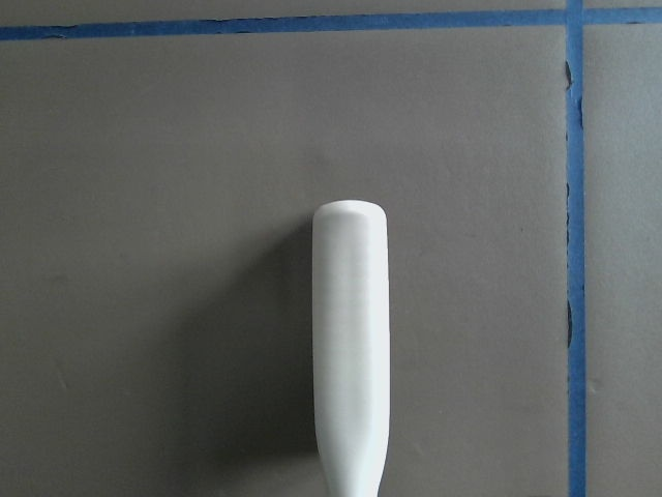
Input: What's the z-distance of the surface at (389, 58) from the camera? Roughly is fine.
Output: The range from the camera to the surface at (389, 58) is 30 cm.
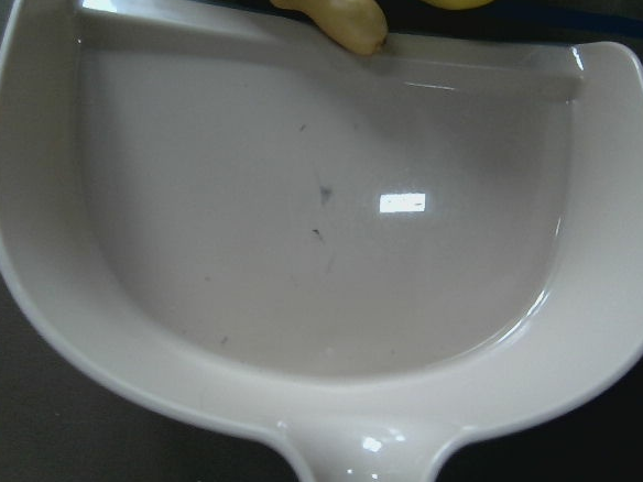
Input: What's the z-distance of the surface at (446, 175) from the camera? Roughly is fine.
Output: The range from the camera to the surface at (446, 175) is 22 cm.
